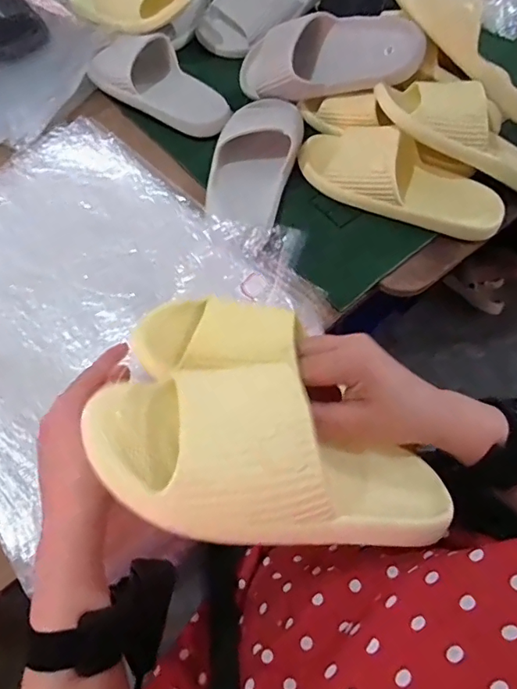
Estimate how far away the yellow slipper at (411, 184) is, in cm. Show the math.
Edges: (303, 144), (504, 210)
True size parallel to the image plane: about 26.7 cm
Size in pixels = sqrt((504 - 303)^2 + (210 - 144)^2) = 212 px
Focal length: about 490 px
Depth = focal length * true size / size in pixels = 490 * 26.7 / 212 = 61.7 cm
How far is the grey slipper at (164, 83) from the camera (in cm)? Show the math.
Edges: (100, 50), (230, 116)
True size parallel to the image plane: about 21.1 cm
Size in pixels = sqrt((230 - 100)^2 + (116 - 50)^2) = 146 px
Depth = focal length * true size / size in pixels = 490 * 21.1 / 146 = 70.8 cm
